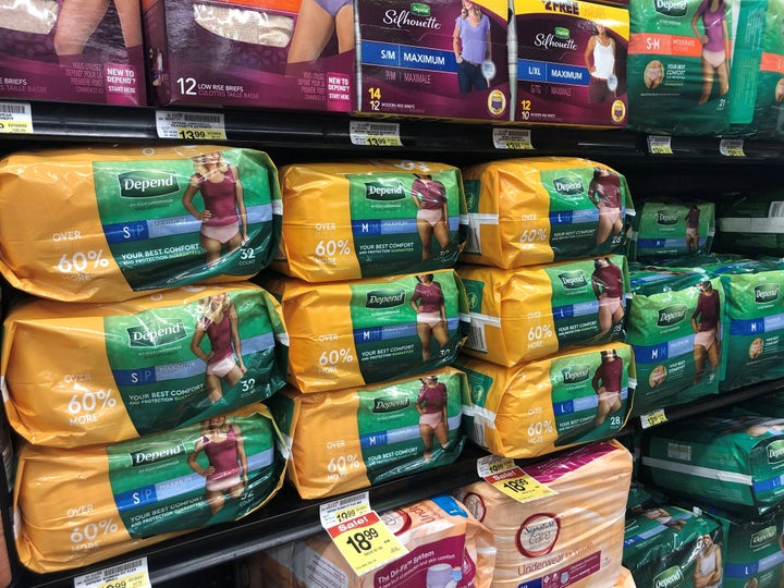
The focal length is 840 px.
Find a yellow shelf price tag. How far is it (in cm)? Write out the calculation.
Pixel: (512, 479)
Edge pixels: (477, 462), (552, 495)
Size in pixels = √((552 − 477)² + (495 − 462)²) = 82 px
Actual size ≈ 13.0 cm
Depth = focal length × actual size / size in pixels = 840 × 13.0 / 82 = 133.2 cm
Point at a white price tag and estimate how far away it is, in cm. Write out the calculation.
Pixel: (117, 576)
Edge pixels: (74, 583), (148, 573)
Size in pixels = √((148 − 74)² + (583 − 573)²) = 75 px
Actual size ≈ 9.3 cm
Depth = focal length × actual size / size in pixels = 840 × 9.3 / 75 = 104.2 cm
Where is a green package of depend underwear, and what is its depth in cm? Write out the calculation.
Pixel: (673, 335)
Edge pixels: (673, 270), (673, 404)
Size in pixels = 404 − 270 = 134 px
Actual size ≈ 23.5 cm
Depth = focal length × actual size / size in pixels = 840 × 23.5 / 134 = 147.3 cm
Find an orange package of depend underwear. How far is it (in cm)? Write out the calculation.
Pixel: (142, 488)
Edge pixels: (15, 525), (279, 449)
Size in pixels = √((279 − 15)² + (525 − 449)²) = 275 px
Actual size ≈ 33.8 cm
Depth = focal length × actual size / size in pixels = 840 × 33.8 / 275 = 103.2 cm
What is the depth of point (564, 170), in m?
1.291
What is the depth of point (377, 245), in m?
1.164
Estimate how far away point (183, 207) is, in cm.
102.2
